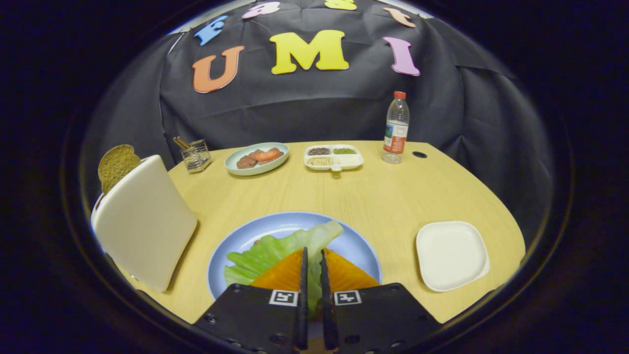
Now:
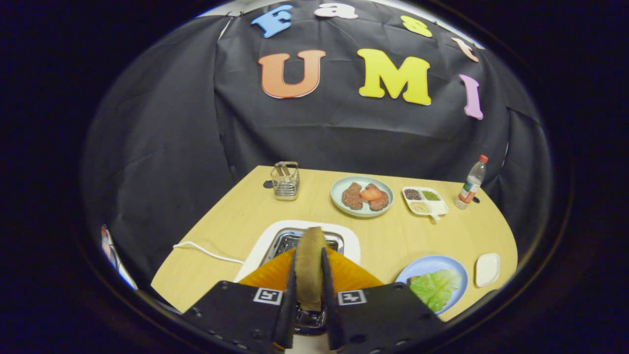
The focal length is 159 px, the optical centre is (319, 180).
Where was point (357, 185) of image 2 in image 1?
[259, 151]
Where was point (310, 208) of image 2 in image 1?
[208, 175]
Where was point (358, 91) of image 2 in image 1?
[271, 71]
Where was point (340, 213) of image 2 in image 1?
[229, 175]
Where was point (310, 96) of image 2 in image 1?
[230, 85]
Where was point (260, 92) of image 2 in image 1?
[192, 91]
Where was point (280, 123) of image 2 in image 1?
[207, 113]
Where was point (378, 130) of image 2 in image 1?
[291, 101]
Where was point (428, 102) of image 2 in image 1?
[346, 66]
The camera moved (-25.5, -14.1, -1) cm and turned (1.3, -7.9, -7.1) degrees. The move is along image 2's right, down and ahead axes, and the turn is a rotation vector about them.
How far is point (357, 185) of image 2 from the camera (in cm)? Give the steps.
Match in image 1: (259, 151)
Lens distortion: too large to triangulate
Estimated depth ~ 55.2 cm
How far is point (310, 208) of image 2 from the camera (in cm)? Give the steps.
Match in image 1: (208, 175)
Lens distortion: too large to triangulate
Estimated depth ~ 46.1 cm
